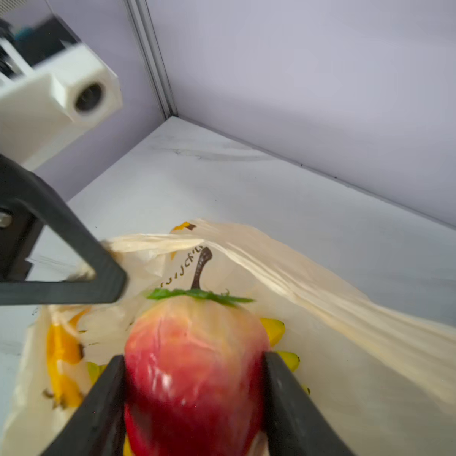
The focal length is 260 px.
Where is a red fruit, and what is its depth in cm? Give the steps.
Position in the image: (198, 342)
Endpoints: (127, 375), (262, 375)
Apparent span = 262 - 127 = 135 px
True span ≈ 4.2 cm
Depth = focal length × true span / apparent span = 260 × 4.2 / 135 = 8.1 cm
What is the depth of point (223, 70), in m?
0.473
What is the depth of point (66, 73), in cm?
13.4
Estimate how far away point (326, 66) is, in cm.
34.1
